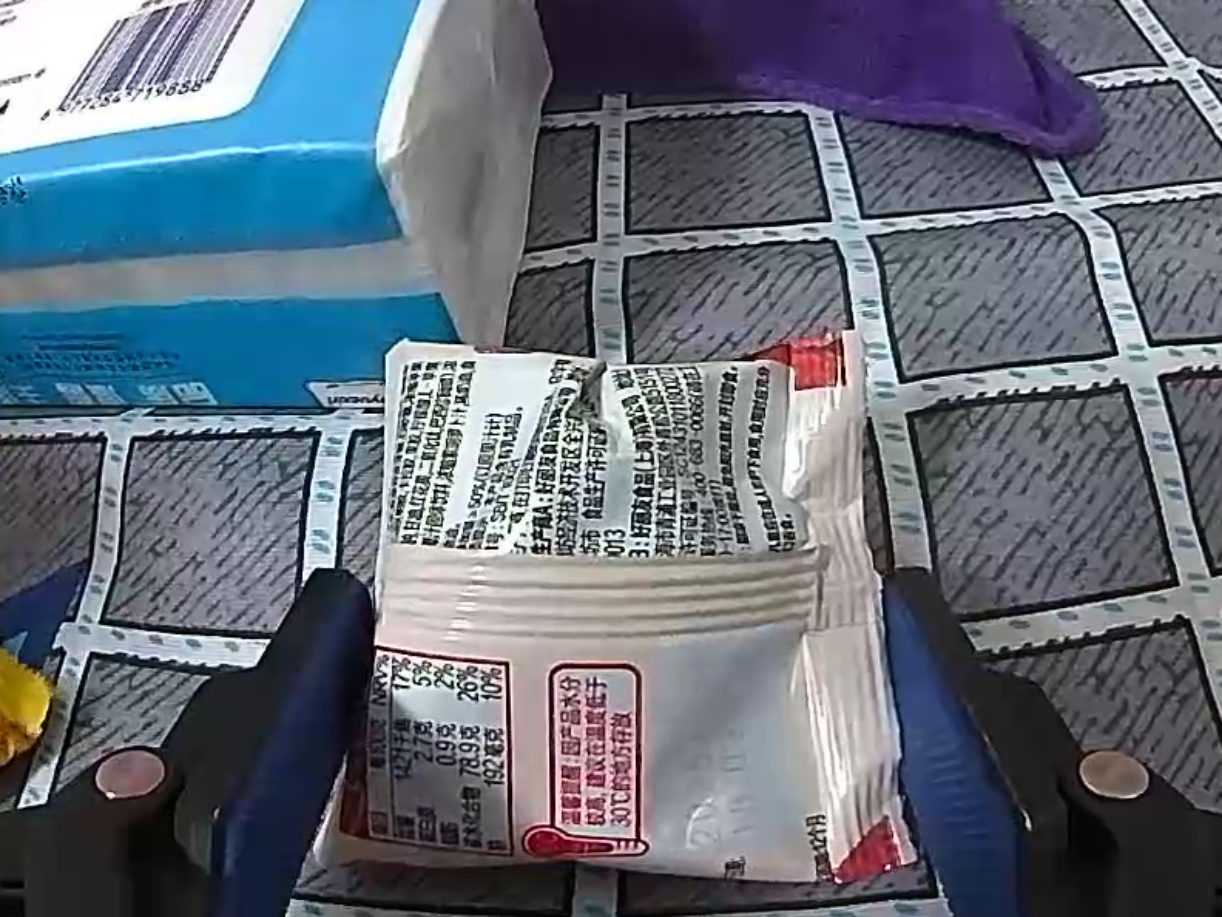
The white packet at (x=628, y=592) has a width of 5.8 centimeters.
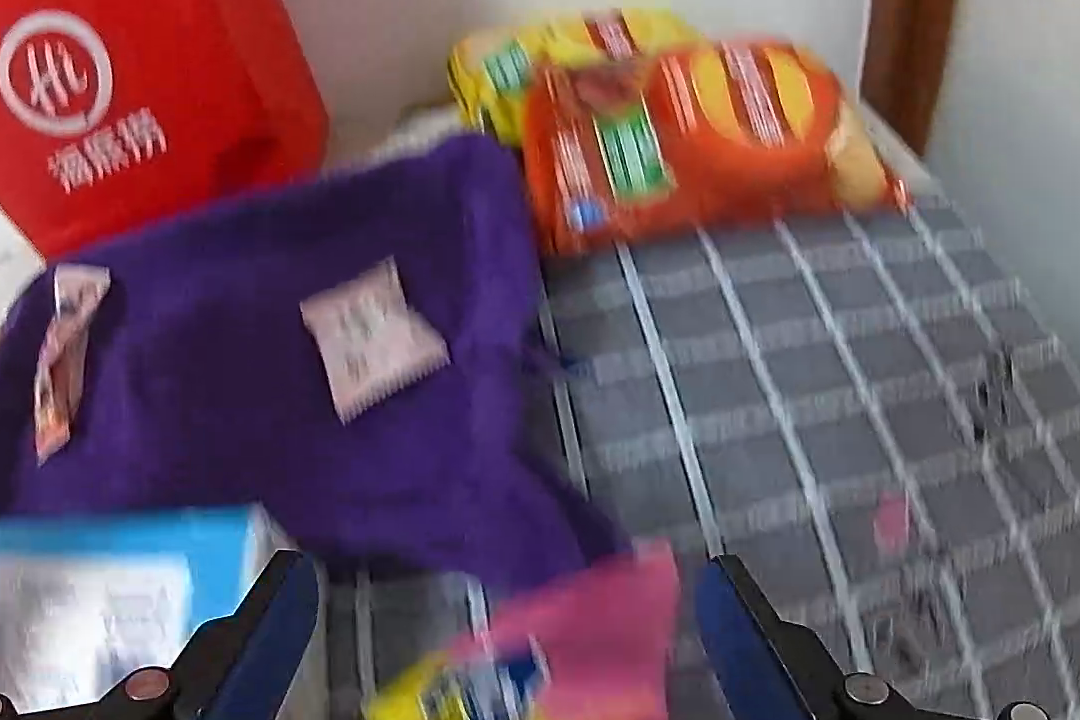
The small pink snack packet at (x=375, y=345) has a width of 4.6 centimeters.
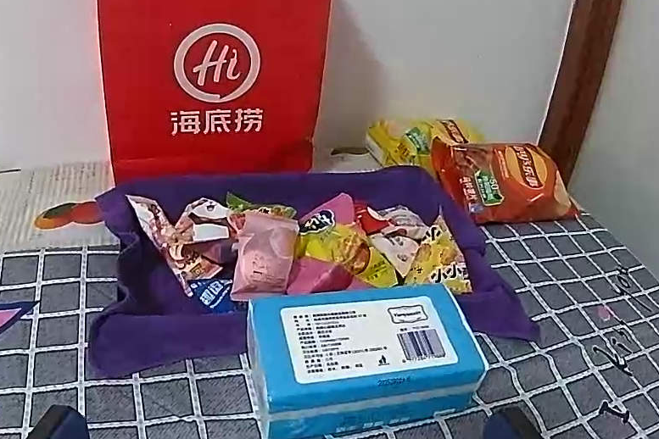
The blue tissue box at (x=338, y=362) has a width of 9.8 centimeters.
